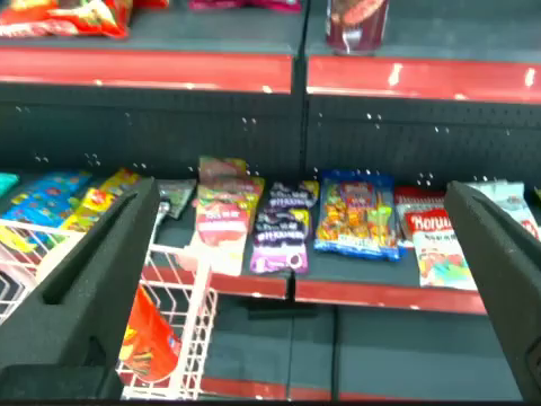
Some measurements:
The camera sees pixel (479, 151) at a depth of 782 mm.
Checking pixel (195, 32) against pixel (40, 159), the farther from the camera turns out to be pixel (40, 159).
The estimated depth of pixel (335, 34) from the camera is 405 mm.
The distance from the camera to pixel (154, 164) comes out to 898 mm.
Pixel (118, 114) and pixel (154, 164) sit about 141 mm from each other.
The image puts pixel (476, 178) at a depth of 828 mm.
